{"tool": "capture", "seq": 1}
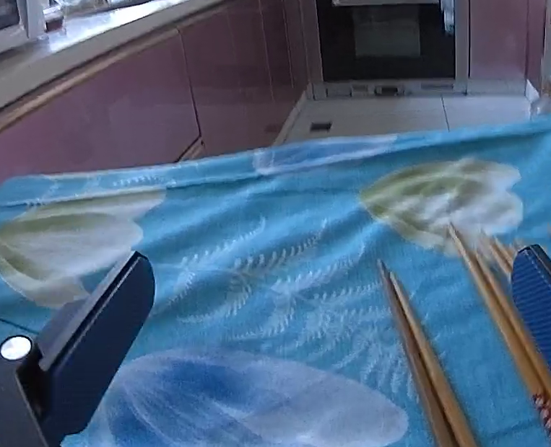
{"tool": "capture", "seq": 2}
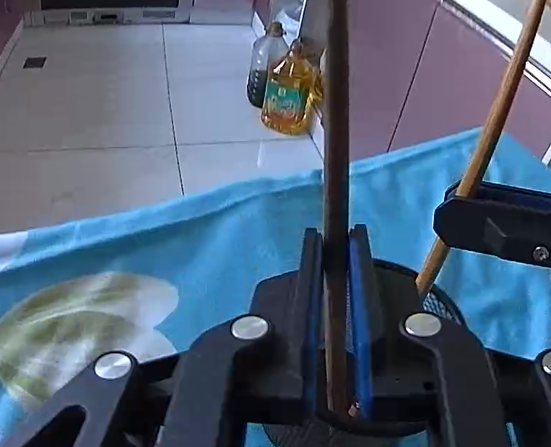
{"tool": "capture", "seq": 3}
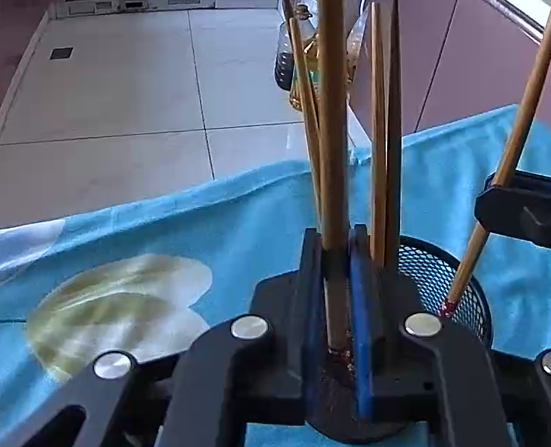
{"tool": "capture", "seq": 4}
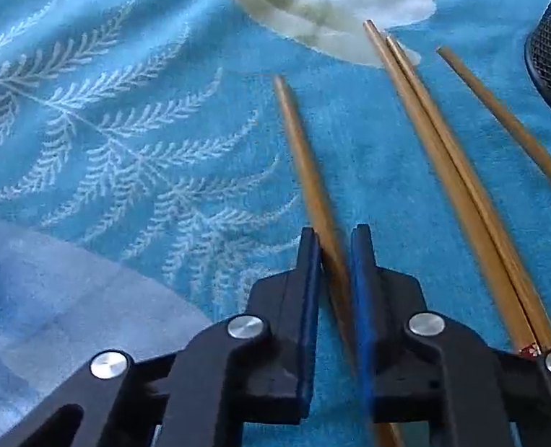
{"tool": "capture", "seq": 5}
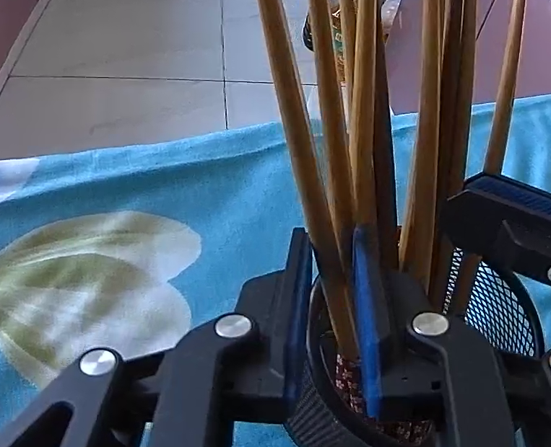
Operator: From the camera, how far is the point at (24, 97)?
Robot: Approximately 125.7 cm.
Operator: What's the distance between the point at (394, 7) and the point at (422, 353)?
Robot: Approximately 152.4 cm.
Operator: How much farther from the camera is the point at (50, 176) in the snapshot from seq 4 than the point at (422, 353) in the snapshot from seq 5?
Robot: 6.6 cm.
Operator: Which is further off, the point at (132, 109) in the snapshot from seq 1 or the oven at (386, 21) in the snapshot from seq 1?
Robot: The oven at (386, 21) in the snapshot from seq 1.
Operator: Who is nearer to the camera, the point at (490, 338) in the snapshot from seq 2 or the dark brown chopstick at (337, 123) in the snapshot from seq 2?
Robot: The dark brown chopstick at (337, 123) in the snapshot from seq 2.
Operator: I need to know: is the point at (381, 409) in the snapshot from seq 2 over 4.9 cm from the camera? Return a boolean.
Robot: True
